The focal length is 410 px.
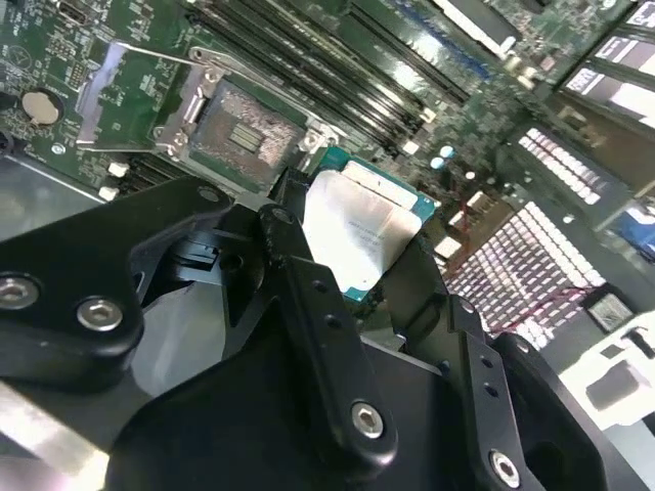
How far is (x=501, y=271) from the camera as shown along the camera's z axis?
24.5 centimetres

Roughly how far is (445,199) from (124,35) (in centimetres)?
22.7

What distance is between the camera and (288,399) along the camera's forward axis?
0.071 meters

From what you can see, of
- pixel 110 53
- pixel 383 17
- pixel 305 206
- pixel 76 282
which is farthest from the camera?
pixel 383 17

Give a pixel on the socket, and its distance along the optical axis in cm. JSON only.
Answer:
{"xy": [246, 128], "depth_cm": 25.8}

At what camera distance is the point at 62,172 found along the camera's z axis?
27.3 centimetres

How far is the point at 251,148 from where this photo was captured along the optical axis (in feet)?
0.871

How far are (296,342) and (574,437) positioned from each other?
0.068m

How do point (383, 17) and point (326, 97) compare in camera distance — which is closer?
point (383, 17)

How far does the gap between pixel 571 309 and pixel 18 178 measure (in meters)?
0.322

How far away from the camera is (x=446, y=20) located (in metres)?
0.166

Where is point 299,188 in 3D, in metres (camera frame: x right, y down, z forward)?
(-0.009, -0.018, 0.137)

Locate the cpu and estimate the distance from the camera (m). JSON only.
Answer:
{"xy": [360, 229], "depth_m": 0.147}

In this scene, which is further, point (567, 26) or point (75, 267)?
point (567, 26)

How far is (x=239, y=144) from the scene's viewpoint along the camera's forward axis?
26.3 cm

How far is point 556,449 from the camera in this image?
0.303 ft

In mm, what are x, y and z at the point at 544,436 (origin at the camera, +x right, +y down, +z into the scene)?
(53, 46, 96)

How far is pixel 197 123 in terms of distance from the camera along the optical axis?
0.832 ft

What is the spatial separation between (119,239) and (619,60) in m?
0.294
